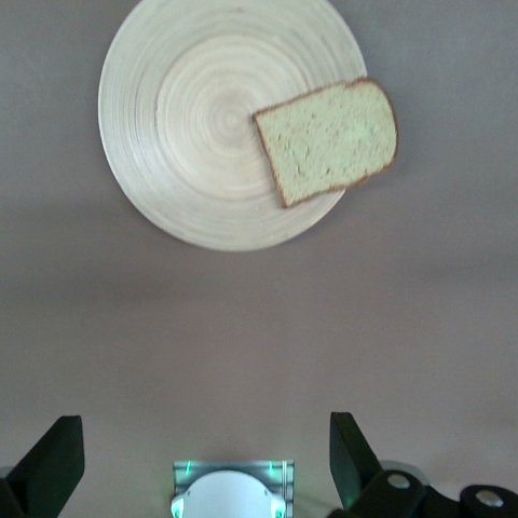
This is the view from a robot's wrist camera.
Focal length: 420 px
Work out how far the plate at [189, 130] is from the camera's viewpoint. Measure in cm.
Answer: 49.7 centimetres.
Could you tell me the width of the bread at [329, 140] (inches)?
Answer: 5.5 inches.
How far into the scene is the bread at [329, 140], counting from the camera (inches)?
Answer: 17.9 inches.
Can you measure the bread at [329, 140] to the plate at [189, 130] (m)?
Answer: 0.165 metres.
